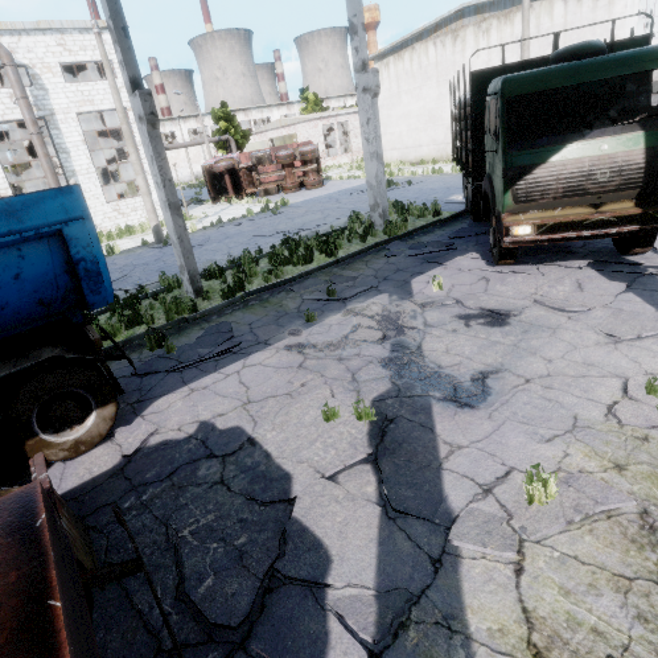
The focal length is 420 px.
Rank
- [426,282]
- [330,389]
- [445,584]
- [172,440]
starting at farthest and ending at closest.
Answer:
[426,282] > [330,389] > [172,440] > [445,584]

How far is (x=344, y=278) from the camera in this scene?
33.6ft

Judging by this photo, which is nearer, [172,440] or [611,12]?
[172,440]

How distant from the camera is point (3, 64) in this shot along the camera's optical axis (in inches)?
755

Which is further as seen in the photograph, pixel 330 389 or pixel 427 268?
pixel 427 268

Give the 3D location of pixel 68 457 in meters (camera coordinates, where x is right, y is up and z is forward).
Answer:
(-3.38, -1.65, 5.33)

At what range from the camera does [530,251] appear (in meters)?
9.95

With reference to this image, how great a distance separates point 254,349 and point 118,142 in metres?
31.0

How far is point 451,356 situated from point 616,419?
6.99 ft

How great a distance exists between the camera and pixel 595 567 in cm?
339

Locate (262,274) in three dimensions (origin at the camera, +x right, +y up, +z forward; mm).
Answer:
(-1775, 1451, 10874)

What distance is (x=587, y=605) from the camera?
3163 mm

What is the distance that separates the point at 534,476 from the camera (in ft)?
13.8

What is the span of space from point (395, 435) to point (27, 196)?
487cm

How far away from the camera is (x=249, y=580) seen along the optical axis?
139 inches

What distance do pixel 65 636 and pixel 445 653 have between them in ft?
7.98

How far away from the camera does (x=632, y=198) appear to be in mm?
7266

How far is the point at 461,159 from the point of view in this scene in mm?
11963

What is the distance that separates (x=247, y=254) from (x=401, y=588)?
11173 millimetres

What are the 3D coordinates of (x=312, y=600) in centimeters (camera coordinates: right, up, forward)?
(-14, -208, 337)

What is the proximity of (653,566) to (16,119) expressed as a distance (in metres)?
29.0

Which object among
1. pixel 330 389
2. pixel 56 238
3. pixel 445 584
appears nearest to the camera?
pixel 445 584

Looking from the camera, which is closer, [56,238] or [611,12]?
[56,238]
